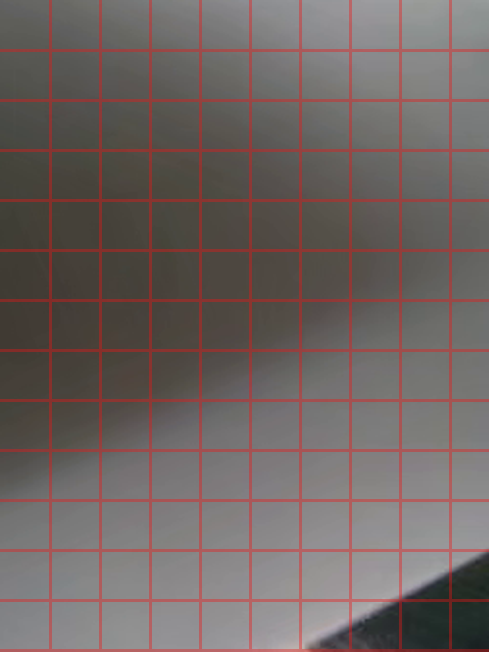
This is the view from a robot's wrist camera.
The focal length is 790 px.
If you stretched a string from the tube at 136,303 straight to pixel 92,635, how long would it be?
2.0 centimeters
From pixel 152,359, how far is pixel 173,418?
0.4 centimeters
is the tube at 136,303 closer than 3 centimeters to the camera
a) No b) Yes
a
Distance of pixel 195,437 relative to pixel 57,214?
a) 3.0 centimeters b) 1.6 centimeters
b
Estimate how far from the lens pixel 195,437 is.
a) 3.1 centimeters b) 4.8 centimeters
b
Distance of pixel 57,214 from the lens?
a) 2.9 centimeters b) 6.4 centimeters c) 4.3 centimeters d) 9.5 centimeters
c
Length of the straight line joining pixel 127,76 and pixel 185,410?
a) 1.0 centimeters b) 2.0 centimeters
b
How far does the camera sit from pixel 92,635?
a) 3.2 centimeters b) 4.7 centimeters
b
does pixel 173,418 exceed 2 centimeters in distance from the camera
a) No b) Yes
b
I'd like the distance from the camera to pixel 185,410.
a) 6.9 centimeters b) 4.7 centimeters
b
